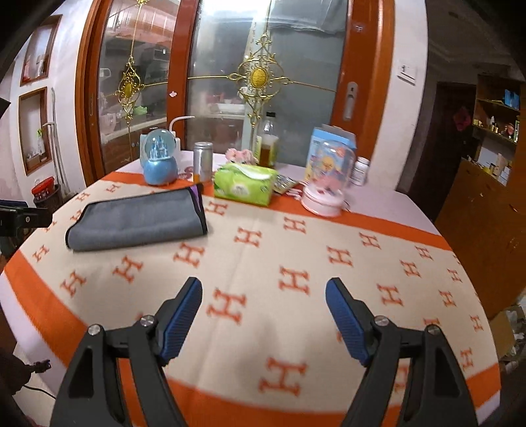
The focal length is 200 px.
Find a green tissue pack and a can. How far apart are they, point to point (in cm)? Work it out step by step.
Green tissue pack: at (240, 183), depth: about 44.4 cm
Can: at (203, 150), depth: about 47.3 cm
Offset across the image: about 13.9 cm
Depth offset = 47.3 - 44.4 = 2.9 cm
Total distance = sqrt(offset across the image^2 + depth offset^2) = sqrt(13.9^2 + 2.9^2) = 14.2 cm
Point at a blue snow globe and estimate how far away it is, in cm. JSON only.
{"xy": [159, 168], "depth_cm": 47.2}
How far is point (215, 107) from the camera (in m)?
0.724
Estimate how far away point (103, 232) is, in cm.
29.4
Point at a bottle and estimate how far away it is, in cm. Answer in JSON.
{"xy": [265, 151], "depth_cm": 61.7}
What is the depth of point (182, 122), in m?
0.741
